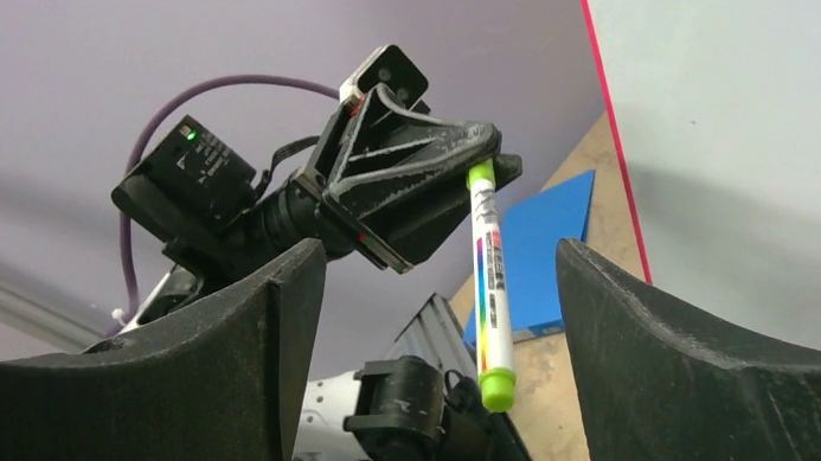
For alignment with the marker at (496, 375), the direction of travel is right.
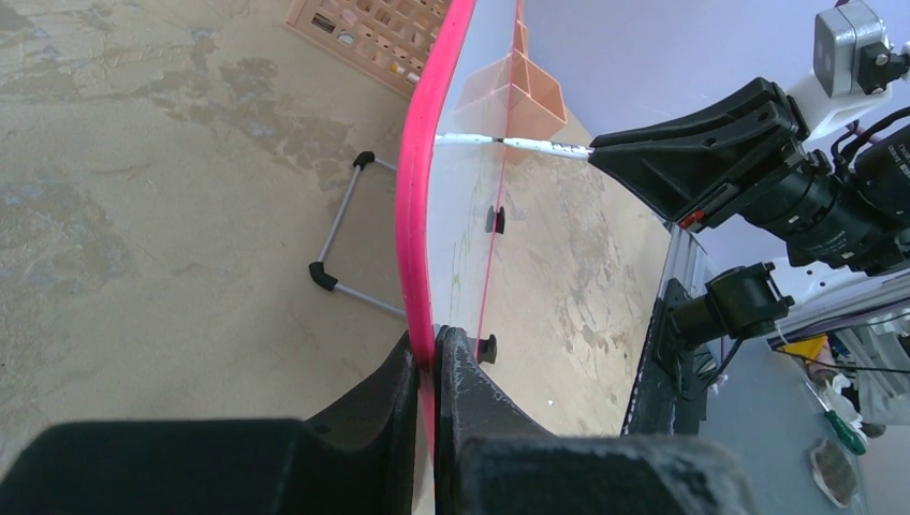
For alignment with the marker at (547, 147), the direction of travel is right.
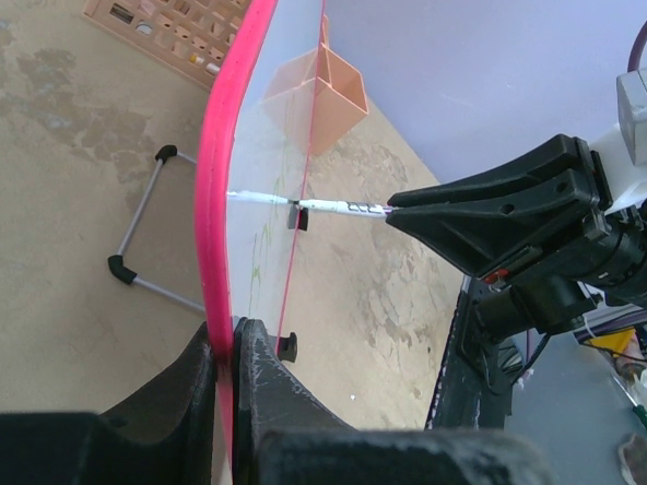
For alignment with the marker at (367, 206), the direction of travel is right.
